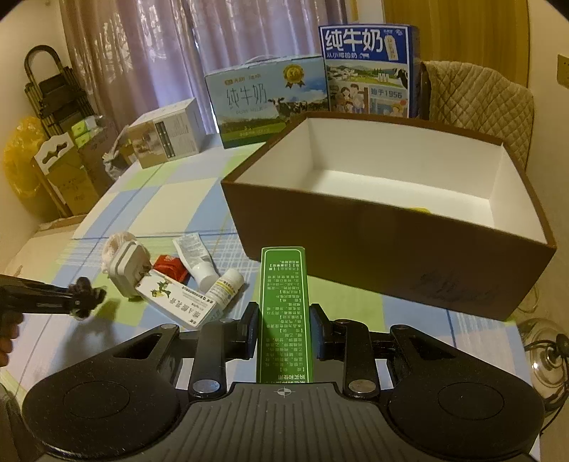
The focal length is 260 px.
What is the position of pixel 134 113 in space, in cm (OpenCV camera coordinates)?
(-101.8, -90.4, 144.3)

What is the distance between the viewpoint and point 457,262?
7.87 inches

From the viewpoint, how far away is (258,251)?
0.331m

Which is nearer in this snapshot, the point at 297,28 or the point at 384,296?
the point at 384,296

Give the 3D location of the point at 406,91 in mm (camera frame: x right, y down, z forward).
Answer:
(267, -338, 465)

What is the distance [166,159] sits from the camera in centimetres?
64.8

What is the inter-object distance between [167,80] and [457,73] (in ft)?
5.124

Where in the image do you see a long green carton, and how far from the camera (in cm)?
(285, 313), 13.0 cm

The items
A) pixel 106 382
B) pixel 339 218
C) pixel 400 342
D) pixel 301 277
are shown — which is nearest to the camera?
pixel 106 382

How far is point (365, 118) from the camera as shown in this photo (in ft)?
1.244

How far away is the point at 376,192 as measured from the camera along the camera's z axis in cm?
41.3

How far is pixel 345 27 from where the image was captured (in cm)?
43.6

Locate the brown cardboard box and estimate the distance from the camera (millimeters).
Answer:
(391, 242), 223 millimeters

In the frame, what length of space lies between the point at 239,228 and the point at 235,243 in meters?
0.070

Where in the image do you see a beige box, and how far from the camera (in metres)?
[167,135], 0.600 metres

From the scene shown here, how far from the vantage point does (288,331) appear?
0.124 metres

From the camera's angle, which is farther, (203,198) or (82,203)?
(82,203)

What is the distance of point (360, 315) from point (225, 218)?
266 millimetres

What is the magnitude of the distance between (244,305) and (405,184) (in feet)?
1.090

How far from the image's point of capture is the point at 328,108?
0.571 meters
